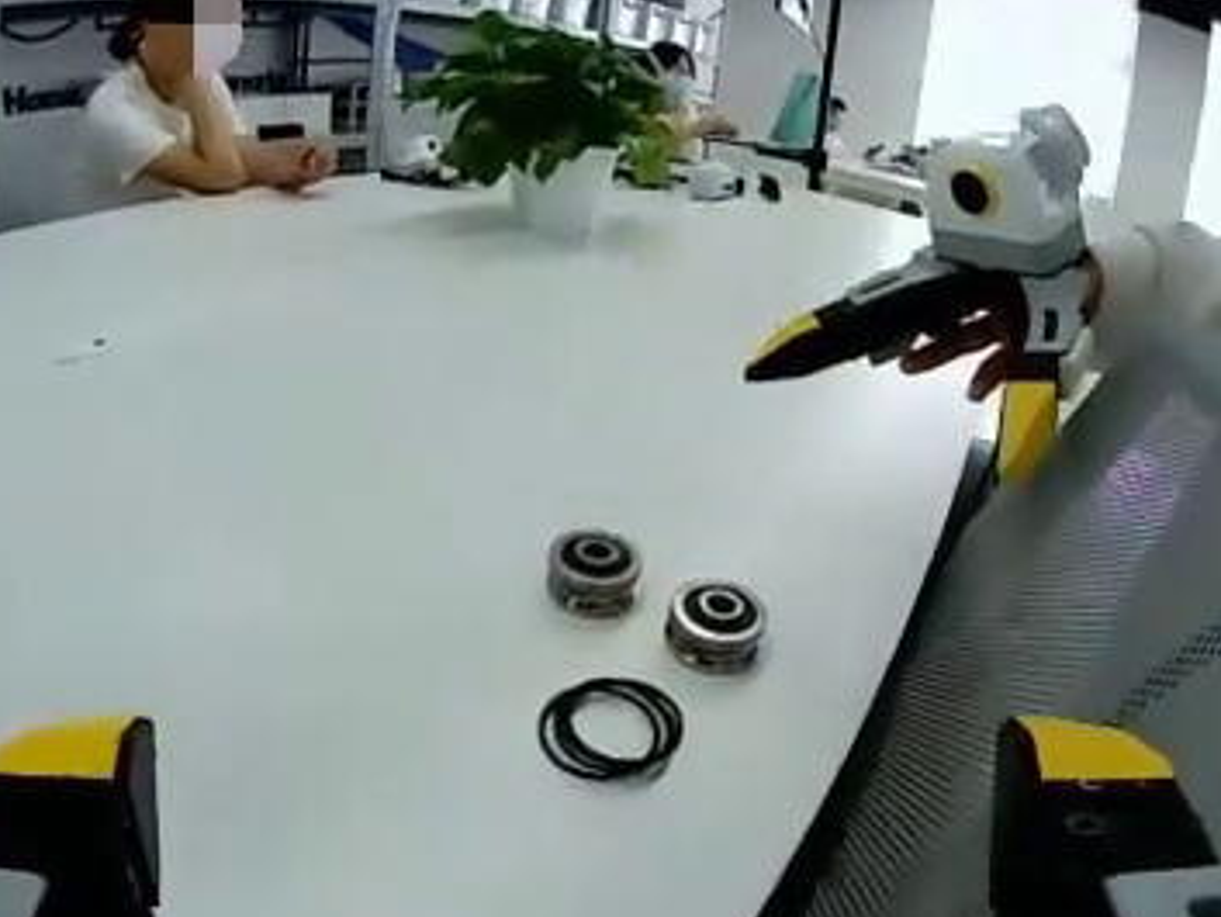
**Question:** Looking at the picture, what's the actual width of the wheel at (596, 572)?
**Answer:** It's about 0.039 metres across.

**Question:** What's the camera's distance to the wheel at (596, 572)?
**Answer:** Somewhere near 0.313 metres.

